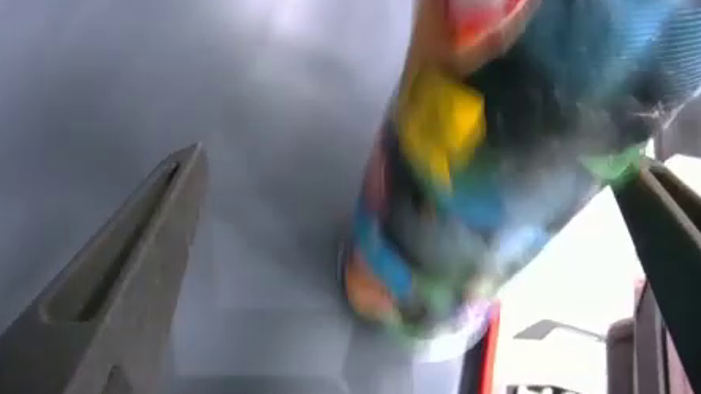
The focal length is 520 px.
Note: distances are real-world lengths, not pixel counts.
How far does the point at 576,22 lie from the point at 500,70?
14mm

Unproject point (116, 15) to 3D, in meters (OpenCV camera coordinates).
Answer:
(-0.123, -0.096, 0.276)

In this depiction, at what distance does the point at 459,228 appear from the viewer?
12.0 cm

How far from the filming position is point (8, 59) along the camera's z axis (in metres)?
0.252

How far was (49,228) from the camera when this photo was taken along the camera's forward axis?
8.33 inches

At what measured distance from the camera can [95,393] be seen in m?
0.073

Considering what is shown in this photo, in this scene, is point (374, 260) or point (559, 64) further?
point (374, 260)

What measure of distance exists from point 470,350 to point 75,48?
0.236m

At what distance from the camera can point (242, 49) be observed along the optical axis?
274 mm

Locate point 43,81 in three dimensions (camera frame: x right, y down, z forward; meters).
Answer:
(-0.145, -0.055, 0.248)

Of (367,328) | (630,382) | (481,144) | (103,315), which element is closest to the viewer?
(103,315)

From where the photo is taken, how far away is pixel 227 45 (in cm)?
27.4

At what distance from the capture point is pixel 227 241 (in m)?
0.217

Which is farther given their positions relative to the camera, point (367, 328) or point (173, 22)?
point (173, 22)

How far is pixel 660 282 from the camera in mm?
102

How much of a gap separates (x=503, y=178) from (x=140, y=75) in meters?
0.212

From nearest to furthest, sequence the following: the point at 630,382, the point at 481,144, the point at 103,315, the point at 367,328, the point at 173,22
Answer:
the point at 103,315 < the point at 481,144 < the point at 630,382 < the point at 367,328 < the point at 173,22

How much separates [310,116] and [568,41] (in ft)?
0.611

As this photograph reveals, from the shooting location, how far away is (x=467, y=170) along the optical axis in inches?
4.14

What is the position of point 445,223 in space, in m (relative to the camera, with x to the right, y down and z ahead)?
(0.023, 0.007, 0.122)

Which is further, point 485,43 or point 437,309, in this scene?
point 437,309

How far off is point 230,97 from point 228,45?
3.6 cm

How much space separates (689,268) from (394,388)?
0.409 ft
